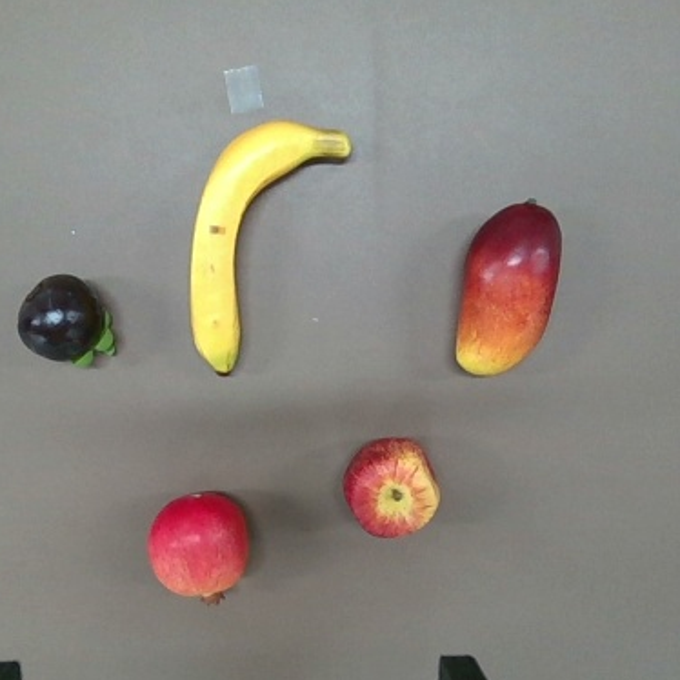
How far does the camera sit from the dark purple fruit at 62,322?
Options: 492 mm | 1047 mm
492 mm
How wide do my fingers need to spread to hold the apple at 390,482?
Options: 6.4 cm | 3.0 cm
6.4 cm
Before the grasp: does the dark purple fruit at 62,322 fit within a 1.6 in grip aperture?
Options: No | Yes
No
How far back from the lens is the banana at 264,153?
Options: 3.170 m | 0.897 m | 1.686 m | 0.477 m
0.477 m
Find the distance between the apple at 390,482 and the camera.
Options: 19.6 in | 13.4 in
19.6 in
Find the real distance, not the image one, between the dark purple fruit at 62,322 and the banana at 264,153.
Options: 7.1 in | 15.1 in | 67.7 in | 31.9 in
7.1 in
